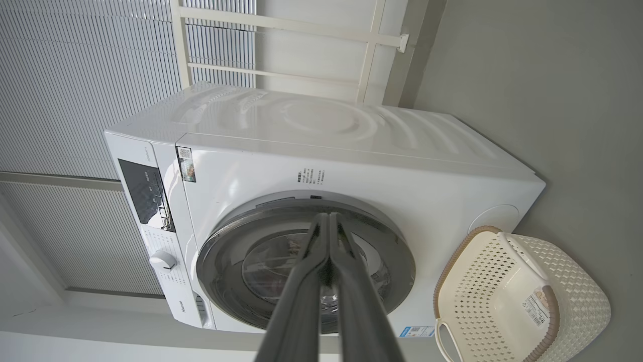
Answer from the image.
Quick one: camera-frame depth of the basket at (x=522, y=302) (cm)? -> Close to 51.9 centimetres.
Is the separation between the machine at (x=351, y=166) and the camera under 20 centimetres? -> No.
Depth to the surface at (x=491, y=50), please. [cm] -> It's 68.6 centimetres away.
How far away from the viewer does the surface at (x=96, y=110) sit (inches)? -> About 48.9 inches from the camera.
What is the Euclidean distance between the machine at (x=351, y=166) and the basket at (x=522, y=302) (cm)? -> Estimated: 48.4 centimetres.
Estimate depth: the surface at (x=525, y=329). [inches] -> I'd estimate 19.9 inches.
